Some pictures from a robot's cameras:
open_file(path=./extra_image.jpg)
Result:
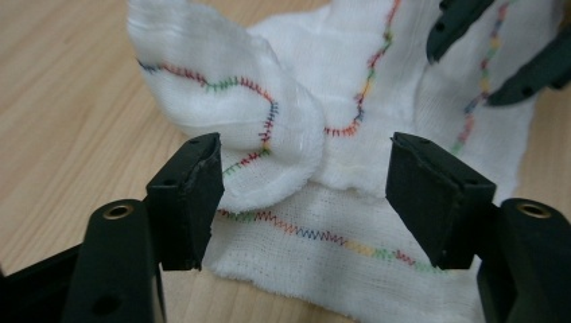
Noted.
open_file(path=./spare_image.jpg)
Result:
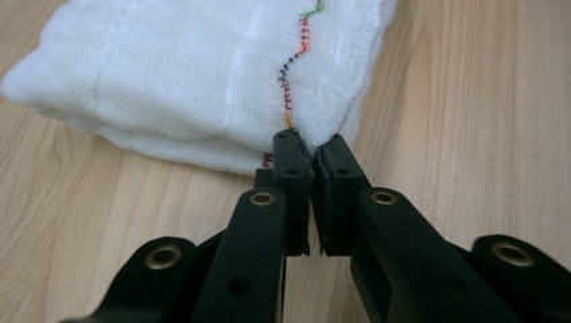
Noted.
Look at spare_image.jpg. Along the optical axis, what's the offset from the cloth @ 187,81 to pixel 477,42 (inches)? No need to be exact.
1 in
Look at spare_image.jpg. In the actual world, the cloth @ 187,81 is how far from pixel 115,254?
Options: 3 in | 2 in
3 in
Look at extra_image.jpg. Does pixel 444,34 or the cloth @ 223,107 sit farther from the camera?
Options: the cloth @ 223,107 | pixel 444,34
the cloth @ 223,107
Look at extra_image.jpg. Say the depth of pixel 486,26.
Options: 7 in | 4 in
7 in
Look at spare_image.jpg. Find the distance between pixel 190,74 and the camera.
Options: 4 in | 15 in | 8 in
4 in
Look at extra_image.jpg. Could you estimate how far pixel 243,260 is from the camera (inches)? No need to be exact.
5 in
